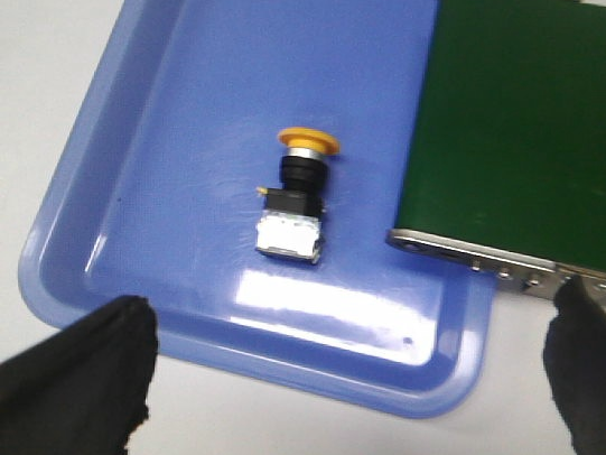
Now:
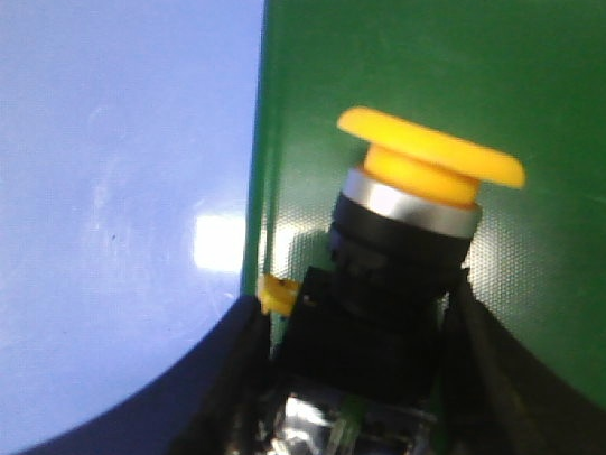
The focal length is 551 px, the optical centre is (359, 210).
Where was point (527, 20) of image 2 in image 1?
[578, 30]
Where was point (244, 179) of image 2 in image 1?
[395, 121]
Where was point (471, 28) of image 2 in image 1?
[549, 30]
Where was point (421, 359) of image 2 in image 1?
on the gripper
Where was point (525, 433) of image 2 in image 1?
on the gripper
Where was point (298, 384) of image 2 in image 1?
on the gripper
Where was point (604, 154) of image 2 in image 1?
out of view
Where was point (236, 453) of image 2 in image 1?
on the gripper
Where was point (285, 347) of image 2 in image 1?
on the gripper
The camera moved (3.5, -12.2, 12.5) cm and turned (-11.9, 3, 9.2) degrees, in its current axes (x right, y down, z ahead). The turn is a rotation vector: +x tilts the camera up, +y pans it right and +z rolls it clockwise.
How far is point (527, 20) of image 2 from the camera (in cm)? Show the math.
In image 1: (578, 30)
Lens distortion: small
Corrected for the turn = (578, 30) rotated by (11.9, -3, -9.2) degrees = (522, -137)
Parallax in y = -137 - 20 = -157 px
Pixels from centre = -137 - 210 = -347 px
Depth = (focal length * move down - pixels from centre * move ahead) / parallax = (551 * (-12.2) - (-347) * 12.5) / (-157) = (-6722.2 - (-4337.5)) / (-157) = -2384.7 / (-157) = 15.2 cm
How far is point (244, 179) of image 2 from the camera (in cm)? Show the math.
In image 1: (395, 121)
Lens distortion: small
Corrected for the turn = (395, 121) rotated by (11.9, -3, -9.2) degrees = (342, -4)
Parallax in y = -4 - 179 = -183 px
Pixels from centre = -4 - 210 = -214 px
Depth = (focal length * move down - pixels from centre * move ahead) / parallax = (551 * (-12.2) - (-214) * 12.5) / (-183) = (-6722.2 - (-2675)) / (-183) = -4047.2 / (-183) = 22.1 cm
